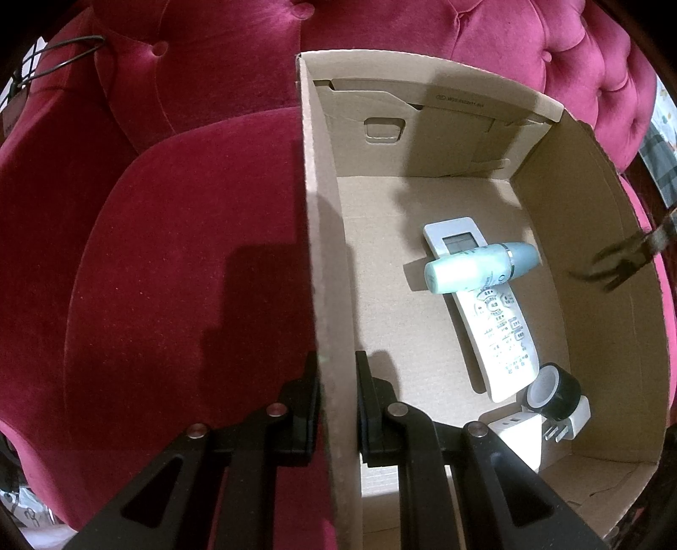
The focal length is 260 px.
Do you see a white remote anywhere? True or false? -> True
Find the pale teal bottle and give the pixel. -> (470,269)
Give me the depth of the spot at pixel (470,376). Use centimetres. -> 15.6
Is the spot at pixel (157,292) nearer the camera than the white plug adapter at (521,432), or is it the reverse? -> white plug adapter at (521,432)
